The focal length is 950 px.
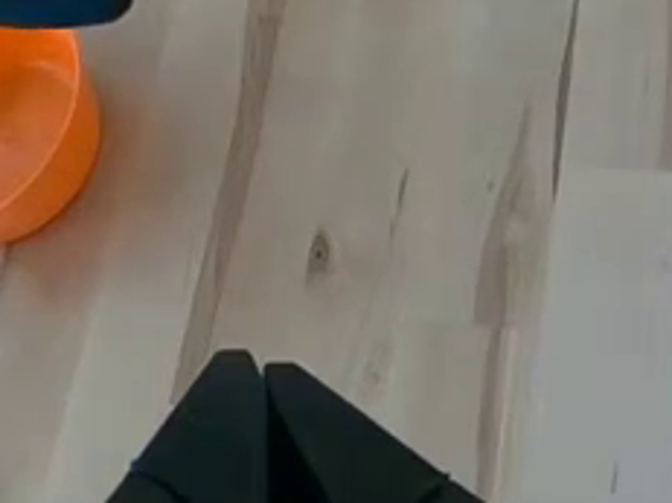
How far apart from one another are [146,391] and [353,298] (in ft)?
0.295

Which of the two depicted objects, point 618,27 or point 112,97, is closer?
point 618,27

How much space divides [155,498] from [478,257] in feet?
0.979

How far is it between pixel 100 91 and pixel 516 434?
0.237 meters

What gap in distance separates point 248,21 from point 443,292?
155 millimetres

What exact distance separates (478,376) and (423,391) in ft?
0.065

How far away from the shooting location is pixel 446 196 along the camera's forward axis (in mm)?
372

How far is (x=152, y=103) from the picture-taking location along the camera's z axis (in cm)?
41.8

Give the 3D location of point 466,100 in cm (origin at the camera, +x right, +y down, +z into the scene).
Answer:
(5.0, -6.0, 38.4)

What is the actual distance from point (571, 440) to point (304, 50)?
0.632 feet

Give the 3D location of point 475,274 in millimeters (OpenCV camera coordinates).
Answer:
(49, 8, 359)

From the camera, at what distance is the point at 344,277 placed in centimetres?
36.9

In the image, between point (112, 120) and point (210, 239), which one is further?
point (112, 120)

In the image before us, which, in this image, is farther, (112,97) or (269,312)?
(112,97)

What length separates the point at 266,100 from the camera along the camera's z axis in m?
0.406

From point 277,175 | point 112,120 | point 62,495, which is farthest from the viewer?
point 112,120

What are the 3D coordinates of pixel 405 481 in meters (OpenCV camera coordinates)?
(0.005, 0.018, 0.077)

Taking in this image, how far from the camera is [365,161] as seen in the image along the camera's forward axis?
0.385m

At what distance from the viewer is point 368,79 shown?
0.398 m

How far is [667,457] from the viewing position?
1.061 feet

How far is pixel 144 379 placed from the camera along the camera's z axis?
1.221ft

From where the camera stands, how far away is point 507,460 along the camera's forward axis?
1.094ft

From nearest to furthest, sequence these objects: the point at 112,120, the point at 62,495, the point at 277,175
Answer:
the point at 62,495 < the point at 277,175 < the point at 112,120
